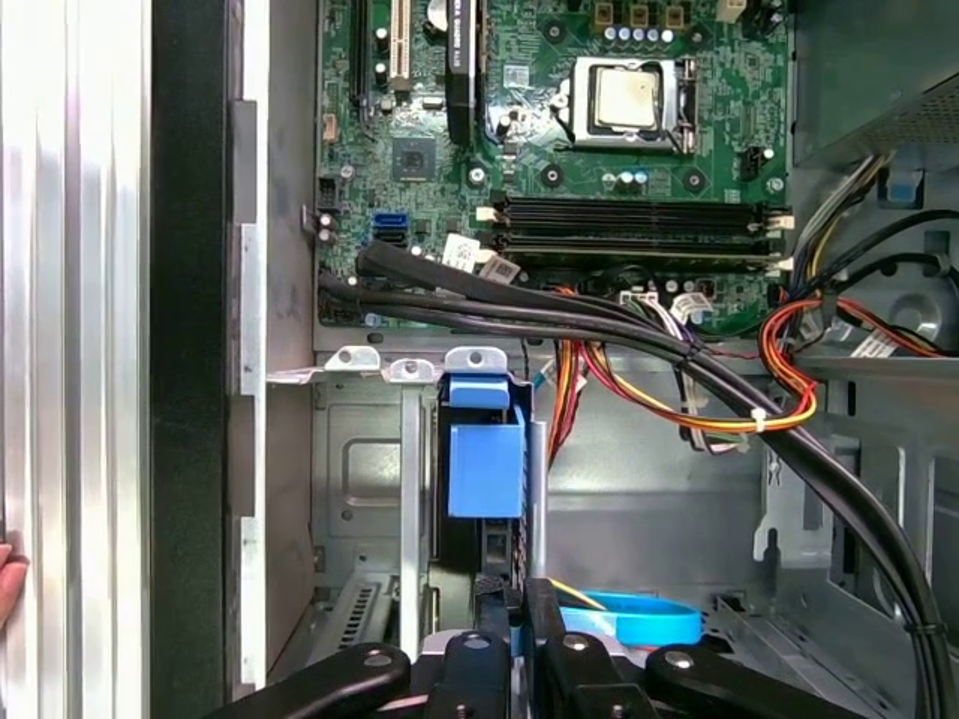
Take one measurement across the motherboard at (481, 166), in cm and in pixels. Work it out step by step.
True size ≈ 24.7 cm
Endpoints: (316, 166), (787, 166)
Size in pixels = 787 - 316 = 471 px
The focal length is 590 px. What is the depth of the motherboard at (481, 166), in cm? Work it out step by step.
Depth = focal length · true size / size in pixels = 590 · 24.7 / 471 = 30.9 cm
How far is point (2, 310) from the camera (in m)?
0.313
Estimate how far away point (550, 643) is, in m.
0.111
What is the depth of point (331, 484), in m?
0.316
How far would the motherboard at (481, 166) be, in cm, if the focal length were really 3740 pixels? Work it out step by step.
Depth = focal length · true size / size in pixels = 3740 · 24.7 / 471 = 196.1 cm
